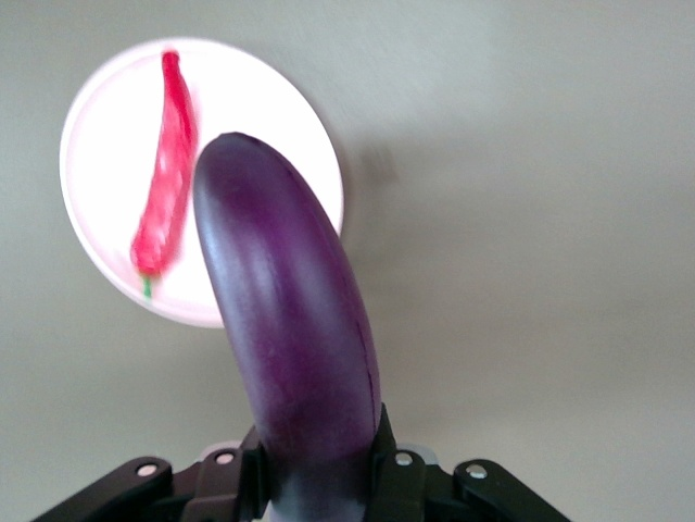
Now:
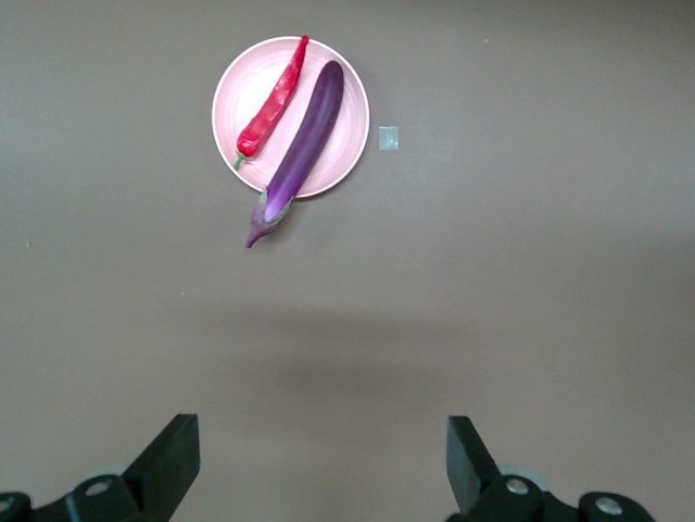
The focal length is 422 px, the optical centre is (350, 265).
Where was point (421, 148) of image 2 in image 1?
[440, 167]
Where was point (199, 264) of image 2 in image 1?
[162, 423]
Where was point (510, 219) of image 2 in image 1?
[615, 239]
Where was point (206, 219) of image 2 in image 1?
[145, 365]
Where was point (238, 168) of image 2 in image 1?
[150, 292]
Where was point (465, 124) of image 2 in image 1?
[507, 103]
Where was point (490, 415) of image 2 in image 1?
[622, 499]
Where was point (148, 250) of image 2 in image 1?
[86, 424]
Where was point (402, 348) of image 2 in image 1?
[479, 452]
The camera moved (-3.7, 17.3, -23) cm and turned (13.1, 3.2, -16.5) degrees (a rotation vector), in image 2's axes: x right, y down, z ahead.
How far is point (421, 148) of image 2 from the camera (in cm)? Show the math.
In image 1: (440, 167)
Lens distortion: small
With the camera's turn undone = (440, 167) rotated by (-13.1, -3.2, 16.5) degrees = (424, 290)
Shift in y = 290 - 148 = 142 px
Pixels from centre = 290 - 265 = 25 px
Depth = (focal length * move down - pixels from centre * move ahead) / shift = (422 * 17.3 - 25 * (-23)) / 142 = (7300.6 - (-575)) / 142 = 7875.6 / 142 = 55.5 cm
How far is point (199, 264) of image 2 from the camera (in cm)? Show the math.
In image 1: (162, 423)
Lens distortion: small
With the camera's turn undone = (162, 423) rotated by (-13.1, -3.2, 16.5) degrees = (53, 475)
Shift in y = 475 - 264 = 211 px
Pixels from centre = 475 - 265 = 210 px
Depth = (focal length * move down - pixels from centre * move ahead) / shift = (422 * 17.3 - 210 * (-23)) / 211 = (7300.6 - (-4830)) / 211 = 12130.6 / 211 = 57.5 cm
